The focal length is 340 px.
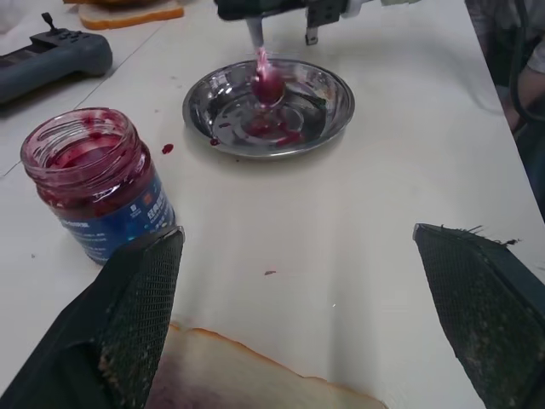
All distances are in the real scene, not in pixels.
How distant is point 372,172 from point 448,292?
18.5 cm

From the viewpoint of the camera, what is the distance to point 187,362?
0.531 ft

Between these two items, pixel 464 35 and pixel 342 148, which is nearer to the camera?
pixel 342 148

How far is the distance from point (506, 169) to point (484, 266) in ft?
0.771

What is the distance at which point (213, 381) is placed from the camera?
15.6 cm

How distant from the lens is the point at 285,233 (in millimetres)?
225

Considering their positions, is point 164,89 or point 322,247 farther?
point 164,89

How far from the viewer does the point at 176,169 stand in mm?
270

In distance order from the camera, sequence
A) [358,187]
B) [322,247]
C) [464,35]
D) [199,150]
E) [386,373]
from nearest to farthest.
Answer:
[386,373], [322,247], [358,187], [199,150], [464,35]

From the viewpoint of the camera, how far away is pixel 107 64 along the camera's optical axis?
1.228 feet

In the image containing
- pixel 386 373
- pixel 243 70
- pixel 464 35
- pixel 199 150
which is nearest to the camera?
pixel 386 373

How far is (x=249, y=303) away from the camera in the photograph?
19.3 cm

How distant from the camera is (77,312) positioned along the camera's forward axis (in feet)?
0.197

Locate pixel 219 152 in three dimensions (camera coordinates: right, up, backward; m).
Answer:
(-0.044, 0.046, -0.281)

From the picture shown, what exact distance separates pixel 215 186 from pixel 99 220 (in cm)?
10.1

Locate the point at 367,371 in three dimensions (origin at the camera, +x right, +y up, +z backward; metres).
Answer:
(0.047, -0.081, -0.167)

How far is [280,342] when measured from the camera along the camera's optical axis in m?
0.178

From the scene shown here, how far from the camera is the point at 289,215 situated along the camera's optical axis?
236 millimetres

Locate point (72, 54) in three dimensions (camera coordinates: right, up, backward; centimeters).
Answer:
(-20.8, 16.1, -34.7)

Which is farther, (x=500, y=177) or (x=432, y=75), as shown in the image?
(x=432, y=75)

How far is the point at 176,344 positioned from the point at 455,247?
0.139m

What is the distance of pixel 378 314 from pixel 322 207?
8.3cm

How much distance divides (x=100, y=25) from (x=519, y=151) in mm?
533
